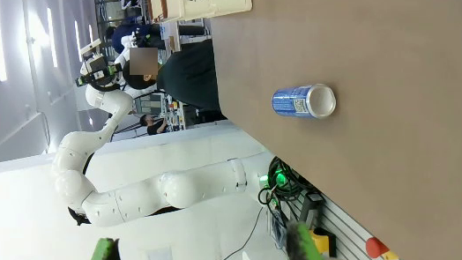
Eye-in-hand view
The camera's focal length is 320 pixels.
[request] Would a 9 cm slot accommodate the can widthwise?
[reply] yes
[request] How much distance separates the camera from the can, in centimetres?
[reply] 46.3
